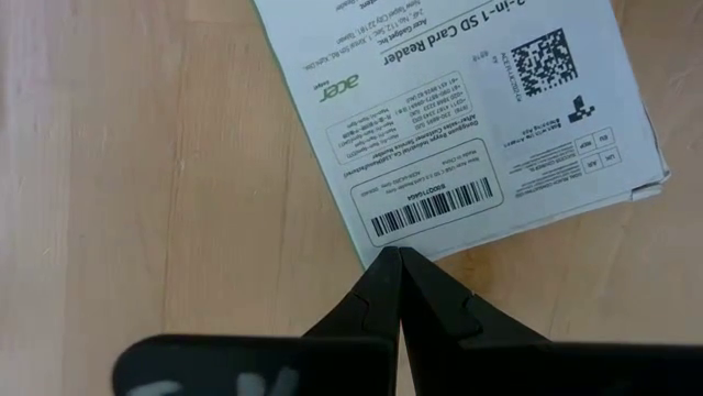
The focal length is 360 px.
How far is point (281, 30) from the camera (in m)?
0.101
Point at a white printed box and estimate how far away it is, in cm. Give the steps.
Pixel: (482, 121)
Edges: (310, 140), (624, 47)
Apparent span = √((624 - 310)² + (140 - 47)²) = 327 px
Real span ≈ 8.4 cm
Depth = focal length · real span / apparent span = 360 · 8.4 / 327 = 9.2 cm
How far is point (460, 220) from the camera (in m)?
0.098
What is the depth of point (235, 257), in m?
0.128
